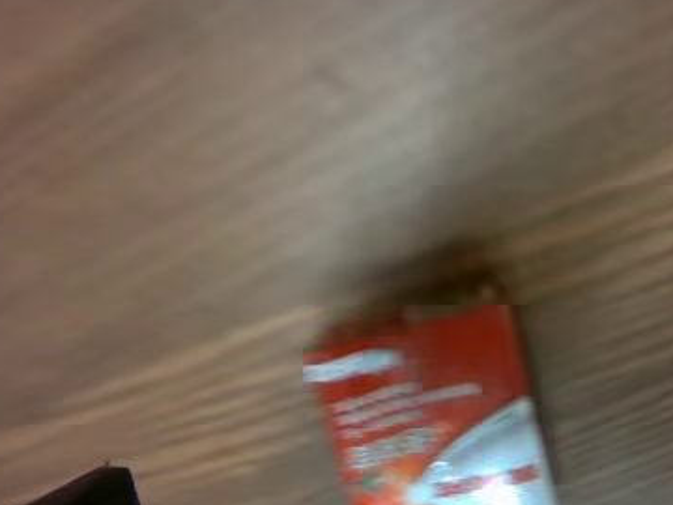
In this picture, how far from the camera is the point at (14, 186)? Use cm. Roughly 24.7 centimeters
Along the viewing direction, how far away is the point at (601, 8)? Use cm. Roughly 19.8 centimeters
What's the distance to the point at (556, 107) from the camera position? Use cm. Roughly 20.5 centimeters
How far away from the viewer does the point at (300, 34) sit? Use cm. Roughly 21.8 centimeters
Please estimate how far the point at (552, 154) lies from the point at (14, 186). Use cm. Roughly 20.0 centimeters
